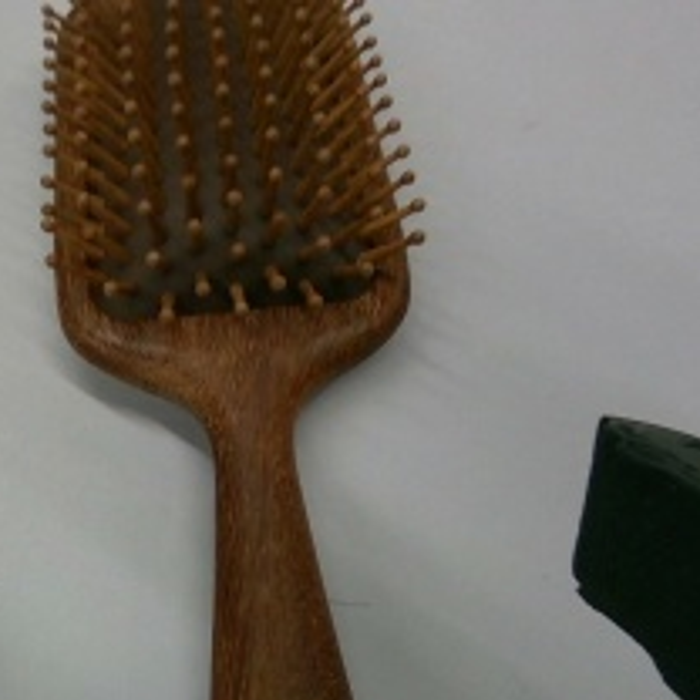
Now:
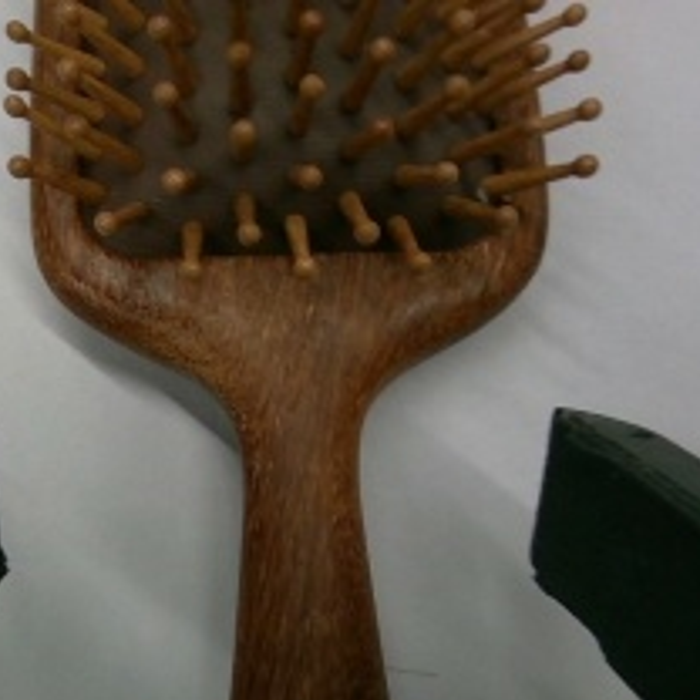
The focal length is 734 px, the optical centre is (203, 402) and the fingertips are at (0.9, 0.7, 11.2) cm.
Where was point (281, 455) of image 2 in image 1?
[237, 440]
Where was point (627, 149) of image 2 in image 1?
[467, 238]
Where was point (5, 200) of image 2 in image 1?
[37, 300]
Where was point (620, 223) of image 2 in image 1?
[470, 285]
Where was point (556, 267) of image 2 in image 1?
[426, 315]
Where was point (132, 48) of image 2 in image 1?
[122, 188]
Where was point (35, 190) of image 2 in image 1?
[59, 278]
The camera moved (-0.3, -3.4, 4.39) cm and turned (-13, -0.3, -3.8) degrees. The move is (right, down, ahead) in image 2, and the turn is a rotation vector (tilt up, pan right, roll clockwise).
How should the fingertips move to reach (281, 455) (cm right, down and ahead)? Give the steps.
In image 1: (237, 440)
Lens distortion: small
With the camera's turn undone = (237, 440) rotated by (13, 0.3, 3.8) degrees = (244, 275)
Disparity in y = 275 − 455 = -180 px
Pixels from centre = 275 − 402 = -127 px
Depth = (focal length × move down − pixels from centre × move ahead) ÷ disparity = (734 × (-3.4) − (-127) × 4.39) ÷ (-180) = (-2495.6 − (-557.53)) ÷ (-180) = -1938.07 ÷ (-180) = 10.8 cm
Right of the camera = (x − centre x) × depth ÷ focal length = (281 − 203) × 10.8 ÷ 734 = 1.1 cm
Down from the camera = (y − centre y) × depth ÷ focal length = (455 − 402) × 10.8 ÷ 734 = 0.8 cm
From the fingertips = (right, down, depth) − fingertips = (1.1, 0.8, 10.8) − (0.9, 0.7, 11.2) = (0.2, 0.1, -0.4) cm
Between the fingers? yes
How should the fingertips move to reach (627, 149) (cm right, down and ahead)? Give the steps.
In image 1: (467, 238)
Lens distortion: small
With the camera's turn undone = (467, 238) rotated by (13, 0.3, 3.8) degrees = (509, 70)
Disparity in x = 509 − 627 = -118 px
Pixels from centre = 509 − 203 = 306 px
Depth = (focal length × move right − pixels from centre × move ahead) ÷ disparity = (734 × (-0.3) − 306 × 4.39) ÷ (-118) = (-220.2 − 1343.34) ÷ (-118) = -1563.54 ÷ (-118) = 13.3 cm
Right of the camera = (x − centre x) × depth ÷ focal length = (627 − 203) × 13.3 ÷ 734 = 7.7 cm
Down from the camera = (y − centre y) × depth ÷ focal length = (149 − 402) × 13.3 ÷ 734 = -4.6 cm
From the fingertips = (right, down, depth) − fingertips = (7.7, -4.6, 13.3) − (0.9, 0.7, 11.2) = (6.8, -5.3, 2.1) cm
Between the fingers? no
